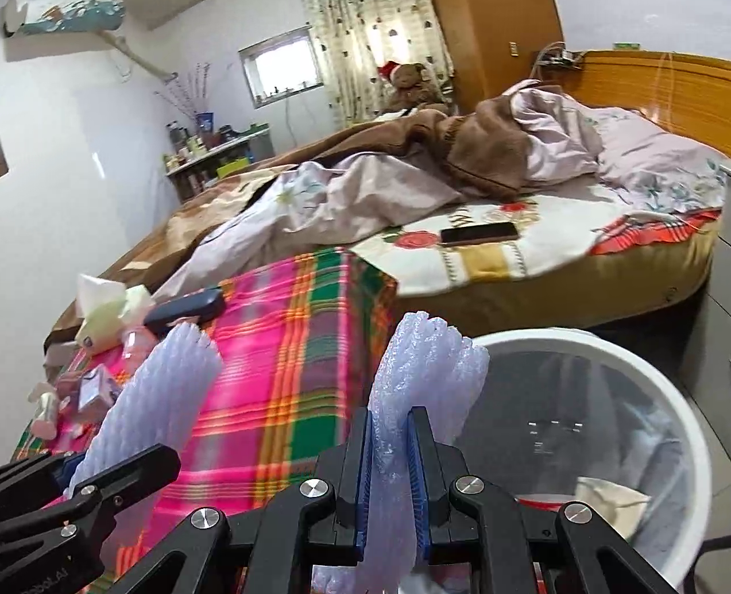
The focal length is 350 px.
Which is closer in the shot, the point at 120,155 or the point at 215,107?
the point at 120,155

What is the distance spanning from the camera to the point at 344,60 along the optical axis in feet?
6.959

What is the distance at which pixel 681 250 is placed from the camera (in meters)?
0.497

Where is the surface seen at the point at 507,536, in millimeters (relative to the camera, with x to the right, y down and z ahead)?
(28, 47, 54)

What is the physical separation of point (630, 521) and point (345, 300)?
352 millimetres

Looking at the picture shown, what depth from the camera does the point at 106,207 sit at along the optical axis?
159.5cm

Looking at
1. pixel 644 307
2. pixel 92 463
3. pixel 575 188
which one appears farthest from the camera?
pixel 575 188

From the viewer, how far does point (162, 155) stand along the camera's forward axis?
215.1cm

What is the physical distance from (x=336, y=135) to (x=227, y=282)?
1.171 metres

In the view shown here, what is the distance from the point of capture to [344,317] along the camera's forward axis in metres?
0.364

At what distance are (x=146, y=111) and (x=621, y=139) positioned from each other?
2757 millimetres

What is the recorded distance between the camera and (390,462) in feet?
0.346

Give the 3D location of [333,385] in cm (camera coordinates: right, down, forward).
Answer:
(-2.7, 7.3, 28.6)

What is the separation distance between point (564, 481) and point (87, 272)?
202.4 centimetres

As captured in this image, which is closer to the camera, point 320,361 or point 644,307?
point 320,361

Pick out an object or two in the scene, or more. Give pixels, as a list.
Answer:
- bin (679, 450)

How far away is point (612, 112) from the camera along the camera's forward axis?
0.901m

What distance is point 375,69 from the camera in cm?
217.6
